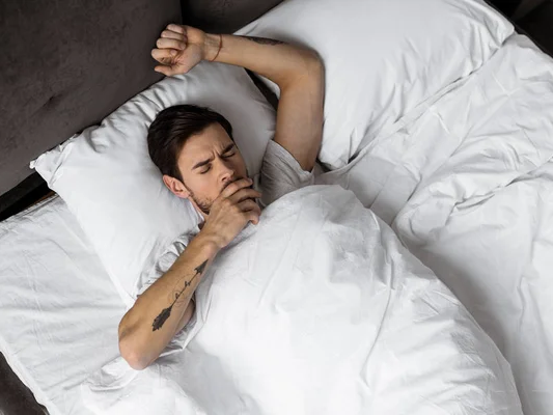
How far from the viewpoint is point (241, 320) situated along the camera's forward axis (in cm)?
103

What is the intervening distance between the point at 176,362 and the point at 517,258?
2.47ft

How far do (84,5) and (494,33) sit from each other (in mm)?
996

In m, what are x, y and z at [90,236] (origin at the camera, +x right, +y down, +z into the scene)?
(-0.39, 0.06, 1.18)

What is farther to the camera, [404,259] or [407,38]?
[407,38]

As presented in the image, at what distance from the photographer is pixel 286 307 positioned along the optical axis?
3.34ft

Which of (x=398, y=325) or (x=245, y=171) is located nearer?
(x=398, y=325)

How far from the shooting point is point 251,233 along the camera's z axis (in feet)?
3.64

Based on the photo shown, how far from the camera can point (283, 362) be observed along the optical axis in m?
1.01

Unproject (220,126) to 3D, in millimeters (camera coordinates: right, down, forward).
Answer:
(-119, -174, 1178)

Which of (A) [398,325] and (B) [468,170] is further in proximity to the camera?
(B) [468,170]

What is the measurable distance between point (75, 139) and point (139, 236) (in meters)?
0.25

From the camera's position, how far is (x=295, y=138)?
1290mm

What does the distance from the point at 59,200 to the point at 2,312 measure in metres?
0.28

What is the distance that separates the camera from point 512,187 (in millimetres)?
1244

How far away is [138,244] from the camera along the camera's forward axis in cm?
115

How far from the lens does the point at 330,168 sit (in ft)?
4.58

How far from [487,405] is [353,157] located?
683 millimetres

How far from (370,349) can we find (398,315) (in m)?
0.08

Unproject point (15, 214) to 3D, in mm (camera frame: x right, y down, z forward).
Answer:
(-599, 15, 1274)

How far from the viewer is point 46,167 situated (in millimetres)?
1168
